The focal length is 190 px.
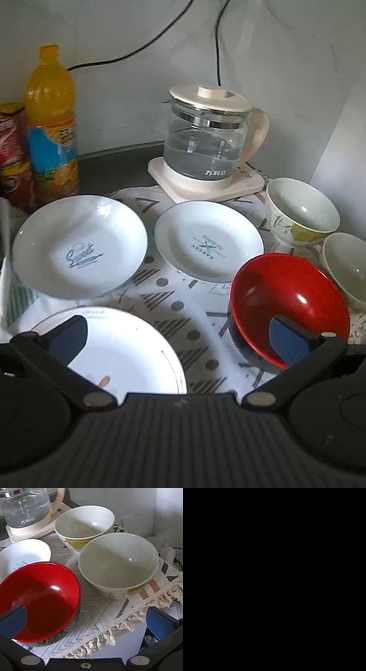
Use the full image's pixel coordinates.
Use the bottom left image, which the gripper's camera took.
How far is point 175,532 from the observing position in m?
1.014

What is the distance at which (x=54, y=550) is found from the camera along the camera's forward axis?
0.485m

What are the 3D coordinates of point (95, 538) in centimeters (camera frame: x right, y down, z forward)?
(0.9, -8.4, 38.0)

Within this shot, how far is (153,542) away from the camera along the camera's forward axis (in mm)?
1041

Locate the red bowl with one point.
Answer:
[36,597]

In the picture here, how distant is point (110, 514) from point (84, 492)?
1.161 ft

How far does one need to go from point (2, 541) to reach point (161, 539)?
85.4 cm

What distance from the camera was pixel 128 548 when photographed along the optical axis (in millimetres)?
390

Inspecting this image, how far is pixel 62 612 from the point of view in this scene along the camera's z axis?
0.340m

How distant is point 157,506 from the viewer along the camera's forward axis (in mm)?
1018

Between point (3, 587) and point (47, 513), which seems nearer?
point (3, 587)

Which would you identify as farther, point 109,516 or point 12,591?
point 109,516

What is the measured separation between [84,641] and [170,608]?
570 millimetres

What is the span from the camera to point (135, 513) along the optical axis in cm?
97.3

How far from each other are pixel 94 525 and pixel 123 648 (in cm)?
46.4

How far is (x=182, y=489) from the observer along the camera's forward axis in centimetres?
79.3

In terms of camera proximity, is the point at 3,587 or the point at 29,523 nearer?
the point at 3,587

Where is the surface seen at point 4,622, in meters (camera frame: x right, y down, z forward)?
(-0.052, 0.026, 0.100)
